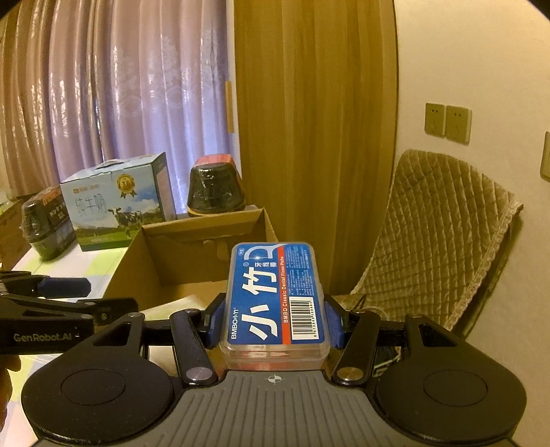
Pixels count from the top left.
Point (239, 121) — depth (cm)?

Its depth is about 64.6 cm.

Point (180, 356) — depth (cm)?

It's 6.4 cm away.

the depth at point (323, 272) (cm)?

95.6 cm, roughly.

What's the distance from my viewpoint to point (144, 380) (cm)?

Maybe 5.0 cm.

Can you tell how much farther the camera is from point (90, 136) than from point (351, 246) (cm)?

Depth difference is 26.3 cm.

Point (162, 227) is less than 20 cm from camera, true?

No

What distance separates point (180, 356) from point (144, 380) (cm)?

It's about 1.5 cm.

